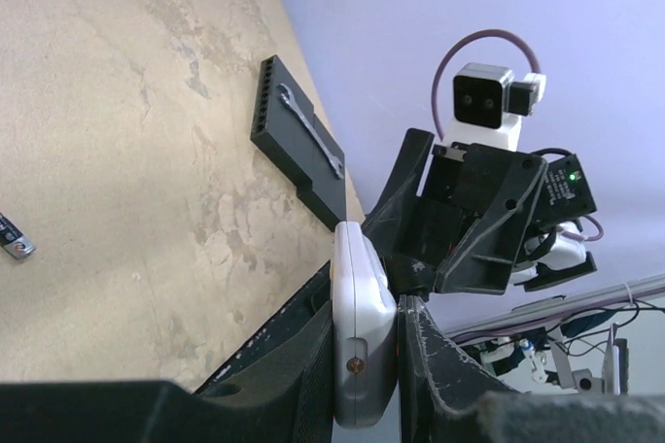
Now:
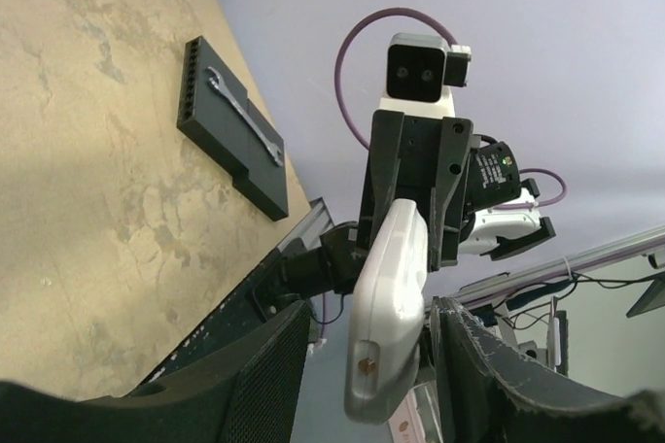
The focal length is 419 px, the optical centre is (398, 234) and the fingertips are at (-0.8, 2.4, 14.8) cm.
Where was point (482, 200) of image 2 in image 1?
[551, 216]
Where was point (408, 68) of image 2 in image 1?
[472, 96]
